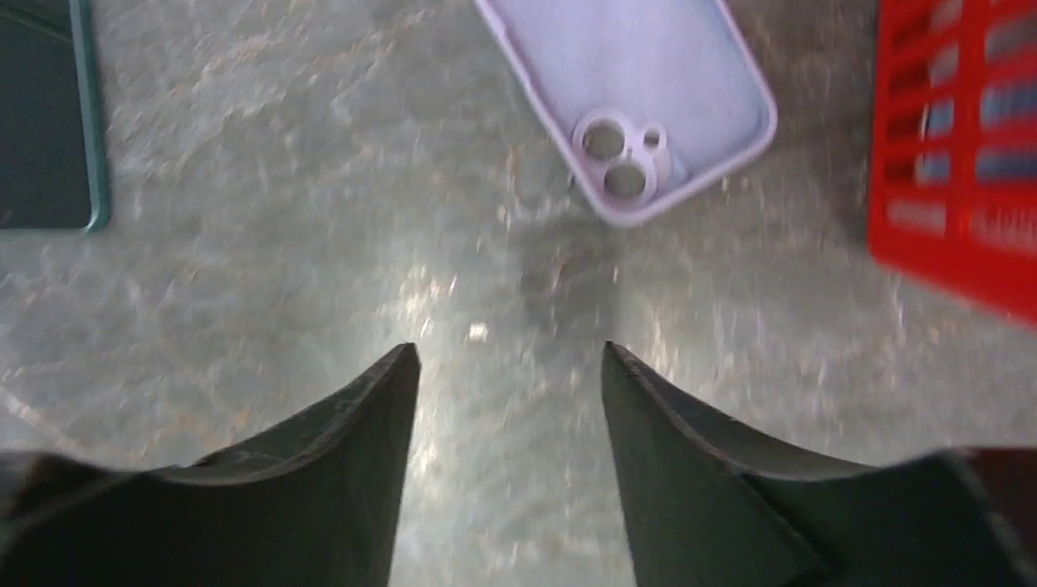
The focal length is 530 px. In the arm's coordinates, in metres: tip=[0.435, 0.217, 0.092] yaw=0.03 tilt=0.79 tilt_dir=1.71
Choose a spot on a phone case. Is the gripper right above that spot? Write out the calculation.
Phone case: at (638, 73)
Spot straight below the gripper: (531, 318)
Offset right in the picture: about 0.043 m
Offset up in the picture: about 0.097 m
Picture right, in the arm's axes = (cos(yaw), sin(yaw)) = (cos(0.03), sin(0.03)) = (1.000, 0.030)
Picture up, in the arm's axes = (-sin(yaw), cos(yaw)) = (-0.030, 1.000)
Move = offset right * picture right + offset up * picture up = 0.043 * (1.000, 0.030) + 0.097 * (-0.030, 1.000) = (0.040, 0.098) m
New position = tip + move = (0.435, 0.217) + (0.040, 0.098) = (0.475, 0.315) m
Distance to move = sqrt(0.040^2 + 0.098^2) = 0.106 m
Lined up (within 0.02 m)? 0.106 >= 0.02, so no
